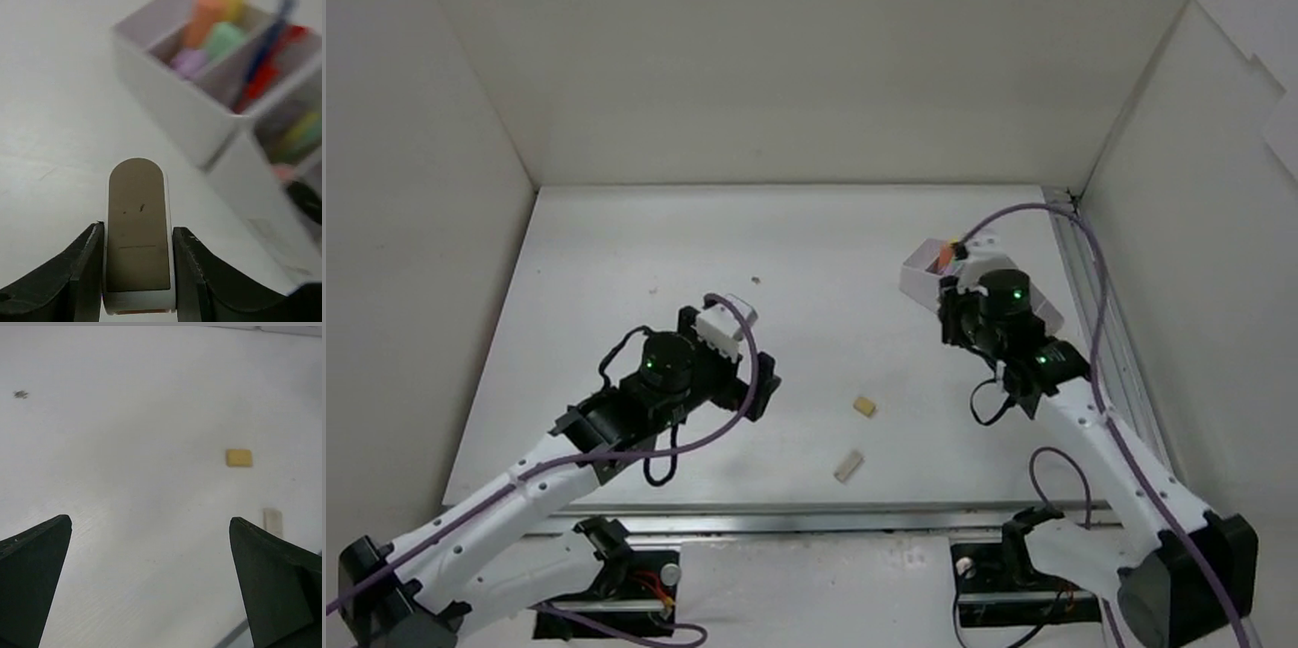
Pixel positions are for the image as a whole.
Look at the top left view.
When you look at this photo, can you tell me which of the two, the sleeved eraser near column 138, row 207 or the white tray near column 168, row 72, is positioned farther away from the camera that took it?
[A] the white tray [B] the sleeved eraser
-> A
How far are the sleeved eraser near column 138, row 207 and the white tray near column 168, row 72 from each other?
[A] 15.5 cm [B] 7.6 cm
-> A
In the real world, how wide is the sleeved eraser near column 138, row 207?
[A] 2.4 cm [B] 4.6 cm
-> A
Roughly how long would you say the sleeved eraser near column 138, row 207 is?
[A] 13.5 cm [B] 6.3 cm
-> B
